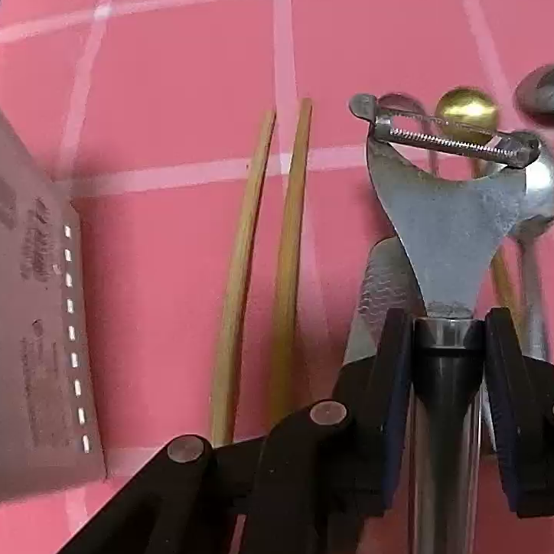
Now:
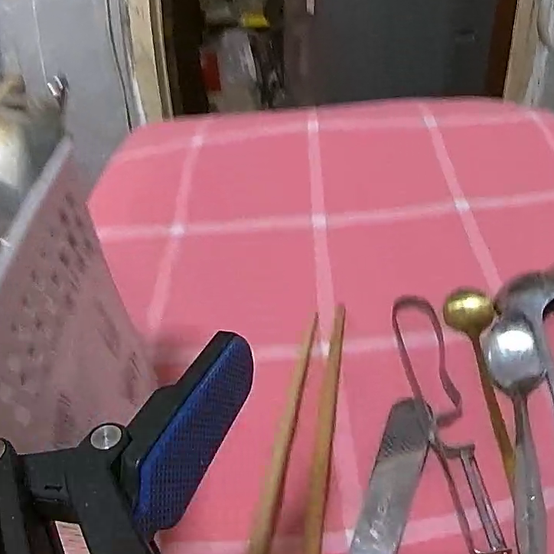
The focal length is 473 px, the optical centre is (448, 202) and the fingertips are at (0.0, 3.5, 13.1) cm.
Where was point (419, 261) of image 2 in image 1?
[409, 43]
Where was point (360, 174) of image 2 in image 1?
out of view
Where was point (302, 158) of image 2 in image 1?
out of view
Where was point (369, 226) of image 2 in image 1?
out of view
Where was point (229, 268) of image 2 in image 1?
[165, 55]
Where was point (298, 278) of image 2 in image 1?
[252, 64]
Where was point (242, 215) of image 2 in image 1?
out of view
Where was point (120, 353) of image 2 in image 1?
[16, 215]
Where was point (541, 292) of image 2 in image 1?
out of view
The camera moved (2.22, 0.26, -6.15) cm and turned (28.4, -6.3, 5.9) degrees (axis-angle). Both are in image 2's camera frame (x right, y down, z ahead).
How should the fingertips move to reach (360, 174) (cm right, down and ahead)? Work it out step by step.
Match in image 1: out of view, so can't triangulate
Depth ~ 35.5 cm
Right of the camera = (x - centre x) * depth / focal length = (360 - 448) * 35.5 / 473 = -6.6 cm
Down from the camera = (y - centre y) * depth / focal length = (174 - 202) * 35.5 / 473 = -2.1 cm
From the fingertips = (right, down, depth) - fingertips = (-6.6, -2.1, 35.5) - (0.0, 3.5, 13.1) = (-6.6, -5.6, 22.4) cm
Between the fingers? no
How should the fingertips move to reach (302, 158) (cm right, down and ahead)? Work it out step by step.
Match in image 1: out of view, so can't triangulate
Depth ~ 36.1 cm
Right of the camera ~ -11.5 cm
Down from the camera ~ -3.5 cm
From the fingertips = (right, down, depth) - fingertips = (-11.5, -3.5, 36.1) - (0.0, 3.5, 13.1) = (-11.5, -7.0, 23.0) cm
Between the fingers? no
